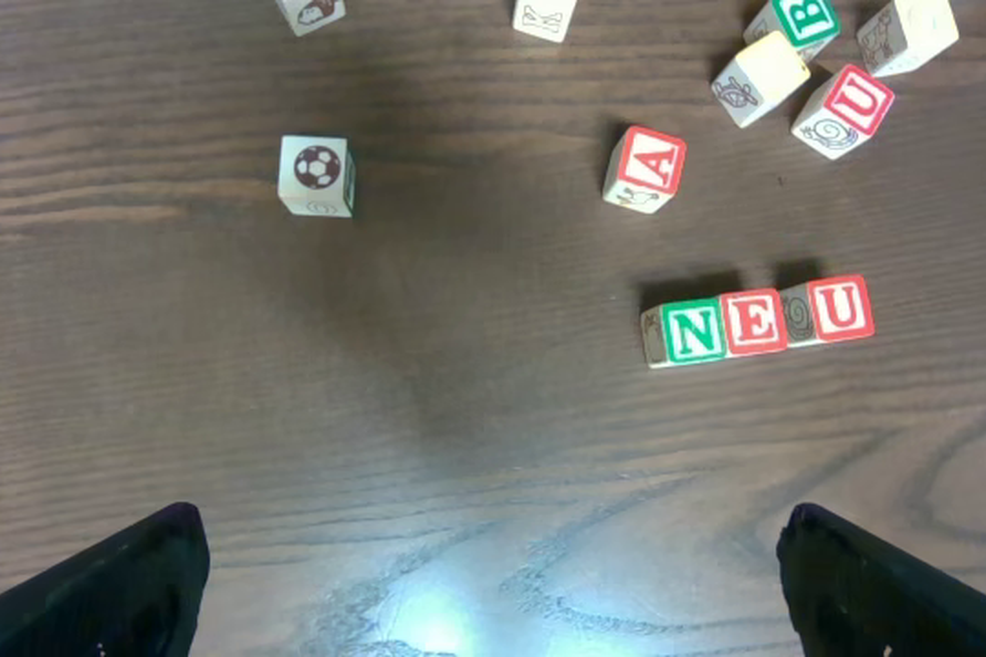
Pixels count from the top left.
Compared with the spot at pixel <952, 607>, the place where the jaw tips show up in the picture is higher.
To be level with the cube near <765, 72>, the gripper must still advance 254 millimeters.
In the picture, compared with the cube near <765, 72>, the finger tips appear lower.
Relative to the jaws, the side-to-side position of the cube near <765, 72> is 141 millimeters right.
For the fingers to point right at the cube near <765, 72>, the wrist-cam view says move up.
